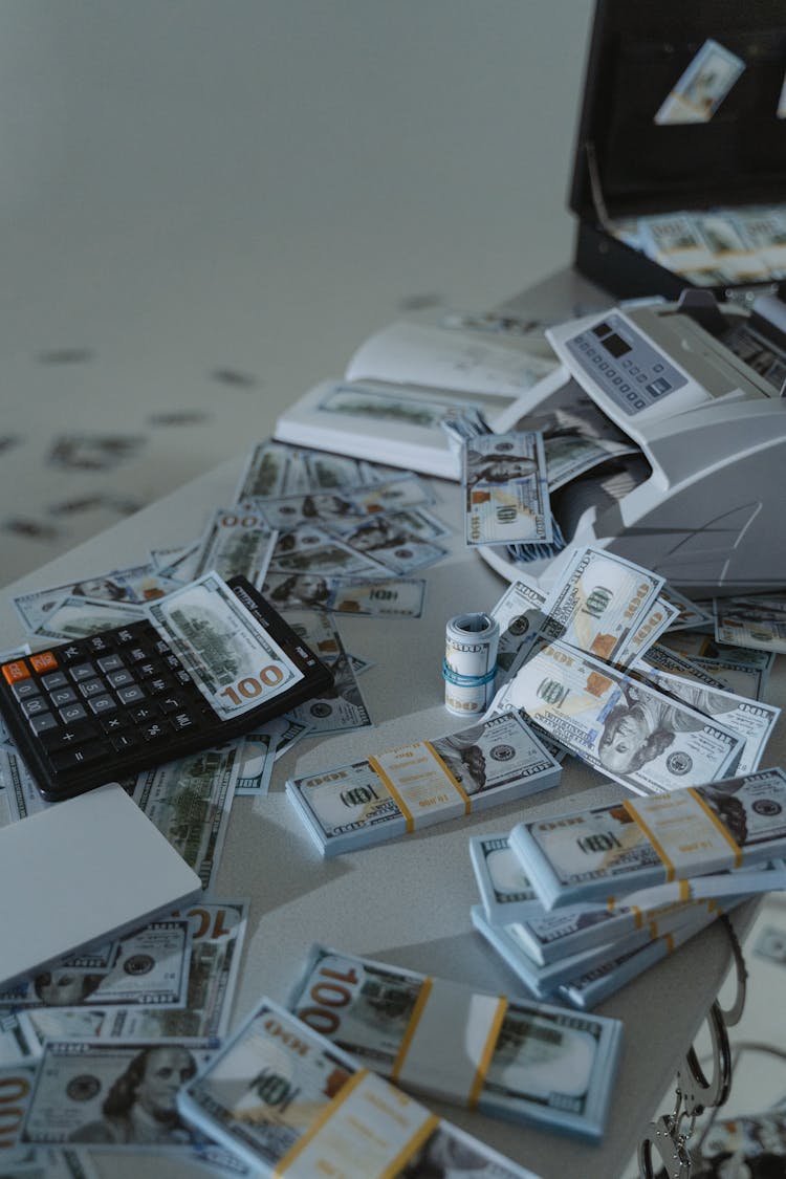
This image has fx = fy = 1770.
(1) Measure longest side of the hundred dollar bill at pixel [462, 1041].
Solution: About 14.8 centimeters.
